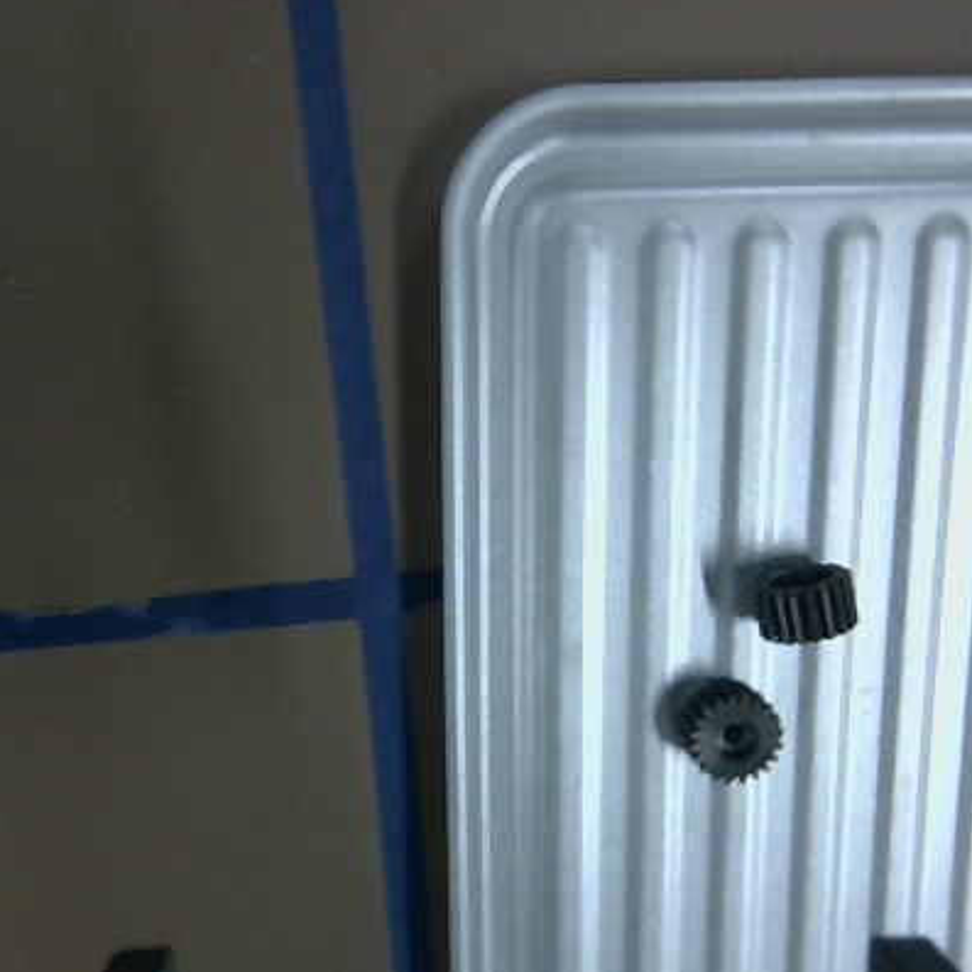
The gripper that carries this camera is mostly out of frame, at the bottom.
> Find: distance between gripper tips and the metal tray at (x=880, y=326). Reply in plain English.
Distance from the fingertips to the metal tray at (x=880, y=326): 173 mm.
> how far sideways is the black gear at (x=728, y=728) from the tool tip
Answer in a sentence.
The arm's lateral step to align the jaws with the black gear at (x=728, y=728) is 58 mm right.
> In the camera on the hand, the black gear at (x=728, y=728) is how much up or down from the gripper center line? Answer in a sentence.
On the wrist cam picture, the black gear at (x=728, y=728) is away from where the fingers aim, vertically, by 5 mm up.
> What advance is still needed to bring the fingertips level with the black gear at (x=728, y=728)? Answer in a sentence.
Projected onto the approach axis, the distance from the fingertips to the black gear at (x=728, y=728) comes to 111 mm.
